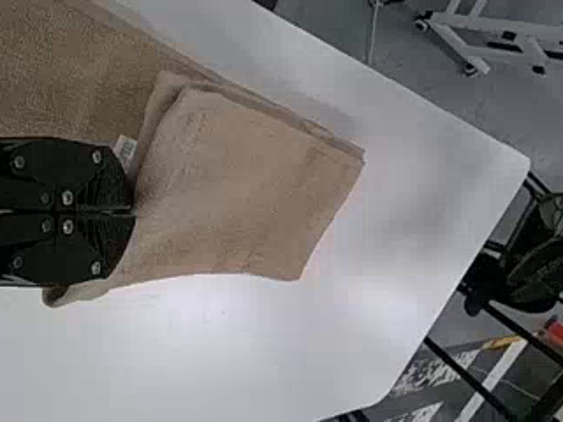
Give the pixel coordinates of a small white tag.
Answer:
(124, 152)

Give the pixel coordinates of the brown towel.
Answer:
(245, 185)

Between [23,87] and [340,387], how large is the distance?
2.265 ft

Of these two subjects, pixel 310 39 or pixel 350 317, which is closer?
pixel 310 39

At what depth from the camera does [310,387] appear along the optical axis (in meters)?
0.657

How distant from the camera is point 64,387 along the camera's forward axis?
0.377 meters

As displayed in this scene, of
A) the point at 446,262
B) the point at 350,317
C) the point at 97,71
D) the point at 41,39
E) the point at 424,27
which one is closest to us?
the point at 41,39

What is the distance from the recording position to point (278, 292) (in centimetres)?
48.9

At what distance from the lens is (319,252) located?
0.493 meters

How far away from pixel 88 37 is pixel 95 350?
29.5 centimetres

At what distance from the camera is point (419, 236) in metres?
0.611

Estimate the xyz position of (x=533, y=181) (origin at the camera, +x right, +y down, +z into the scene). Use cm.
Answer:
(142.5, -16.5, 221.8)

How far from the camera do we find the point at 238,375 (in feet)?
1.732

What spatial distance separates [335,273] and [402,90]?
0.252 m

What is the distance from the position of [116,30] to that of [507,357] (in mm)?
5488

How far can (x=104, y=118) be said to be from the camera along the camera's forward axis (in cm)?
27.7

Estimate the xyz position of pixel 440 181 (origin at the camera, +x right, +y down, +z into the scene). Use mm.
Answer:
(232, -43, 571)

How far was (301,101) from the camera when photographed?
37.3 cm

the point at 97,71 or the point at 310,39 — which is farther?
the point at 310,39
